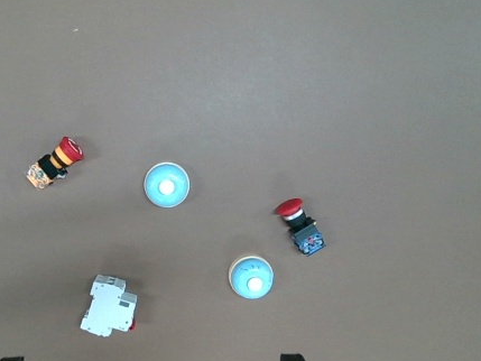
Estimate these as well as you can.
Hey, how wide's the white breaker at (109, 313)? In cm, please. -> Probably around 6.1 centimeters.
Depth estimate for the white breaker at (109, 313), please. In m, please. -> Somewhere near 0.610 meters.
